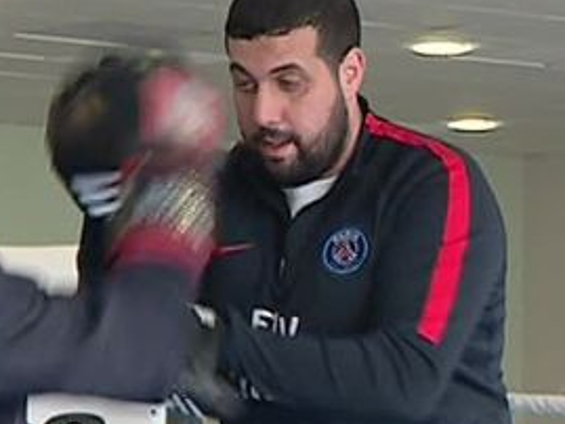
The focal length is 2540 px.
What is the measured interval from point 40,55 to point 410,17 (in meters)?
1.40

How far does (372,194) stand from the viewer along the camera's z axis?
9.33 ft

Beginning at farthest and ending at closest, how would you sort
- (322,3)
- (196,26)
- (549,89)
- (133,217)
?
(549,89) → (196,26) → (322,3) → (133,217)

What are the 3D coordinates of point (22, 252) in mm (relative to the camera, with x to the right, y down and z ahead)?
(-373, 59, 3631)

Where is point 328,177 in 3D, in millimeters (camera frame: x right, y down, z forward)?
(52, -39, 2866)

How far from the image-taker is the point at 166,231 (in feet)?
7.73

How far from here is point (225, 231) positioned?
2947 mm

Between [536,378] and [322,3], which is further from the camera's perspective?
[536,378]

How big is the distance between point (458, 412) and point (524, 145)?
8.56m

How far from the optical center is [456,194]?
2.81 meters

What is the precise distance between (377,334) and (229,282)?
28 cm

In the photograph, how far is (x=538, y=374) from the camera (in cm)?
1171

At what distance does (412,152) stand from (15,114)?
7073 mm

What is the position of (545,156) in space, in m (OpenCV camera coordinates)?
(1.21, -0.26, 11.72)

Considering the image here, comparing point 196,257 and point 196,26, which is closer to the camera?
point 196,257

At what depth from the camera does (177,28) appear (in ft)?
25.1

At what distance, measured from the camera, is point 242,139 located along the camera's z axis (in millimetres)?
2919

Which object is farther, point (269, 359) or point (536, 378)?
point (536, 378)

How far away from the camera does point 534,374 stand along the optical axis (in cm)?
1175

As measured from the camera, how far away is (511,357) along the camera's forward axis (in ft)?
38.6

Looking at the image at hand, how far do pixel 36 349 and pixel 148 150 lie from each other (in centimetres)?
27

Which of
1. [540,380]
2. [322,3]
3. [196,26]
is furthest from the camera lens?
[540,380]

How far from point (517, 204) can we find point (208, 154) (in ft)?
31.0
